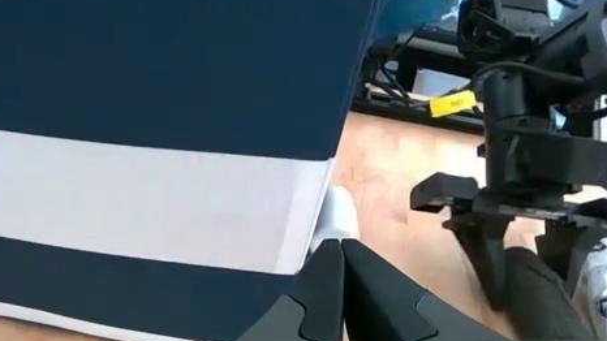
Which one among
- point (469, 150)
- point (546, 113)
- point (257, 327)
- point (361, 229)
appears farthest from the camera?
point (469, 150)

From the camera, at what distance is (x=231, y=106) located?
5.83 inches

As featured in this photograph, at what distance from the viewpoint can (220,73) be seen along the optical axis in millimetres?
141

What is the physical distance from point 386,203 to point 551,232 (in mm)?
160

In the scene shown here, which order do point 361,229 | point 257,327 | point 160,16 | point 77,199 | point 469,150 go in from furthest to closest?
point 469,150 > point 361,229 > point 77,199 > point 160,16 > point 257,327

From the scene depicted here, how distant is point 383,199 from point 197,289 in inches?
11.43

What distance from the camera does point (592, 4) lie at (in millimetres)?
283

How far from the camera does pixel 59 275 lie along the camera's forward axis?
0.208m

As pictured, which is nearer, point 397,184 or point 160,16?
point 160,16

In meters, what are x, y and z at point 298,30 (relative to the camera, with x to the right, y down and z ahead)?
(-0.001, -0.044, 0.133)

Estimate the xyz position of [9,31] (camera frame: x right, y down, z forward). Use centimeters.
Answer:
(-9.6, -4.5, 13.6)

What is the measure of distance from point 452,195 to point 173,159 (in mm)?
225

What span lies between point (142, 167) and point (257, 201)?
0.047 m

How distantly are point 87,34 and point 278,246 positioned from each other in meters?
0.110

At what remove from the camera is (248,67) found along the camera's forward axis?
14.0cm

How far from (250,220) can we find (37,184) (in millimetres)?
90

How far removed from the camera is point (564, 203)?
1.096ft

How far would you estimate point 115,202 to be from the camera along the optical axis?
17.7 cm

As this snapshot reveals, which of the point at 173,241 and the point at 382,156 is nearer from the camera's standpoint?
the point at 173,241

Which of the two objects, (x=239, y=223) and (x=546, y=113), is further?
(x=546, y=113)

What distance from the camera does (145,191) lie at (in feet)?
0.566

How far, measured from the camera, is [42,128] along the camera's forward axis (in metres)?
0.157

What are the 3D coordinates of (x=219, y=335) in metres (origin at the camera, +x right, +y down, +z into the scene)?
(-0.046, 0.091, 0.229)
